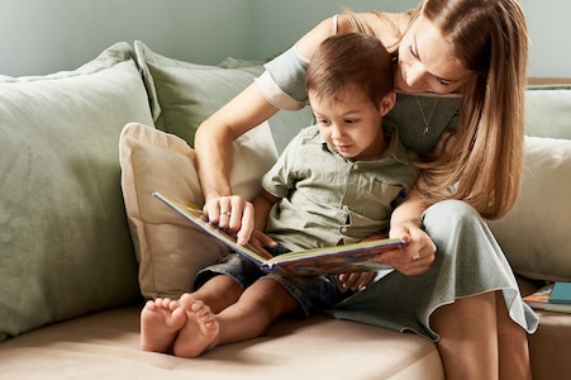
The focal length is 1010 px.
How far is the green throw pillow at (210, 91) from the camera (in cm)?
218.2
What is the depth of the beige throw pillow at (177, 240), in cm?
178.7
